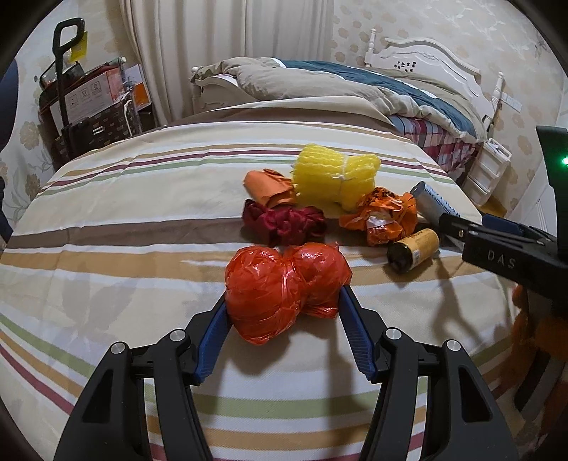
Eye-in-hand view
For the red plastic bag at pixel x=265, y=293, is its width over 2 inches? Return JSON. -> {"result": false}
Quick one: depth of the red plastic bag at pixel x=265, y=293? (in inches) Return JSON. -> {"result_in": 3.6}
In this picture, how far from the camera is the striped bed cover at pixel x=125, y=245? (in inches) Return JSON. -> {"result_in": 6.1}
